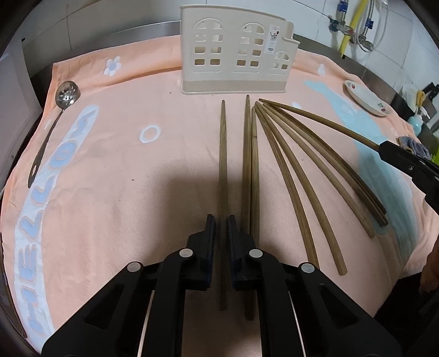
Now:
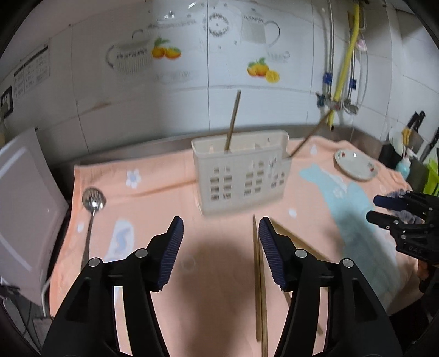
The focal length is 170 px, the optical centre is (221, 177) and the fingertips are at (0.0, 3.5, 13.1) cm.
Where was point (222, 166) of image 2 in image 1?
[210, 19]
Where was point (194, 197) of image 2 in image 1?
[177, 78]
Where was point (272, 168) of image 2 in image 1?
[273, 42]
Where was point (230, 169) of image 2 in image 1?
[221, 26]
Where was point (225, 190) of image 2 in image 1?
[213, 54]
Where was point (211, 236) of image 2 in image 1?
[190, 108]
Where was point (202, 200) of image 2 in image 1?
[184, 66]
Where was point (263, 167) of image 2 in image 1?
[263, 36]
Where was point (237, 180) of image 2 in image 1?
[229, 43]
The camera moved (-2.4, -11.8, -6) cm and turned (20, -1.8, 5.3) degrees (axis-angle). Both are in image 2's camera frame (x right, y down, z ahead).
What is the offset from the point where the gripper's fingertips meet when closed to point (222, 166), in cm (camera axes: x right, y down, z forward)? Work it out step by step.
Same point in image 1: (210, 19)
Lens distortion: too large to triangulate
Depth ≈ 26.3 cm
Right of the camera = (x - centre x) * depth / focal length = (222 - 221) * 26.3 / 170 = 0.2 cm
Down from the camera = (y - centre y) * depth / focal length = (166 - 177) * 26.3 / 170 = -1.7 cm
From the fingertips = (right, down, depth) - fingertips = (0.2, -1.7, 26.3) - (0.0, 3.5, 13.1) = (0.2, -5.2, 13.2) cm
Between the fingers? no
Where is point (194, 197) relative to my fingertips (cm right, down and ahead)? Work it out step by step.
Same point in image 1: (177, 78)
Lens distortion: too large to triangulate
Depth ≈ 37.9 cm
Right of the camera = (x - centre x) * depth / focal length = (194 - 221) * 37.9 / 170 = -6.0 cm
Down from the camera = (y - centre y) * depth / focal length = (197 - 177) * 37.9 / 170 = 4.5 cm
From the fingertips = (right, down, depth) - fingertips = (-6.0, 4.5, 37.9) - (0.0, 3.5, 13.1) = (-6.0, 1.0, 24.8) cm
Between the fingers? no
